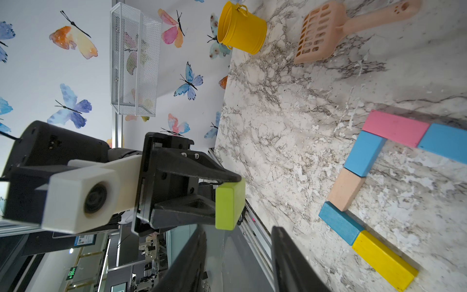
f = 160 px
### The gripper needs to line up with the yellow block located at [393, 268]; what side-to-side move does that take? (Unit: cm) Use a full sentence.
The lateral move that lines the hand up with the yellow block located at [393, 268] is 19.6 cm to the right.

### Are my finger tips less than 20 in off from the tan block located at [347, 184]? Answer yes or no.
yes

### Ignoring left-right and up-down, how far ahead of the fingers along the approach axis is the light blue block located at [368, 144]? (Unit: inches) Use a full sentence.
Along where the gripper points, the separation between its tips and the light blue block located at [368, 144] is 5.7 in.

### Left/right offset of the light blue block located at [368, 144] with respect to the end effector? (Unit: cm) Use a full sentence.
Compared with the fingertips, the light blue block located at [368, 144] sits off to the side by 18.7 cm to the right.

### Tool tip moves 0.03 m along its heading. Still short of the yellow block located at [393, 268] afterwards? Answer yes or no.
yes

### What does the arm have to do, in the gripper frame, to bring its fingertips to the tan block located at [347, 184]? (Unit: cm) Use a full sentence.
Move 17.3 cm to the right, 7.5 cm down and 14.0 cm forward.

